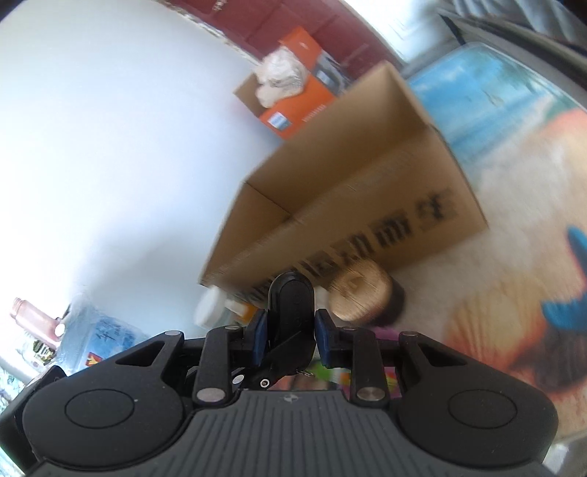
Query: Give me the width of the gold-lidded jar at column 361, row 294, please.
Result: Probably around 62mm.
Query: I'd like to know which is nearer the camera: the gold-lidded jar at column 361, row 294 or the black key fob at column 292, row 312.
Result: I'd say the black key fob.
